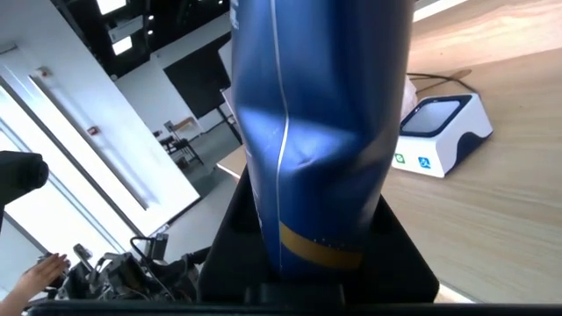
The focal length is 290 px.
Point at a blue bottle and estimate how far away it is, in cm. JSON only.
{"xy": [299, 87], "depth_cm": 4.8}
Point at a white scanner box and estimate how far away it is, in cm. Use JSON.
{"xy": [445, 127], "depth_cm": 36.6}
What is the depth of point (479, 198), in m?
0.322
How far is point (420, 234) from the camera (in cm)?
32.8
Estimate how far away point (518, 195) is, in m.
0.297
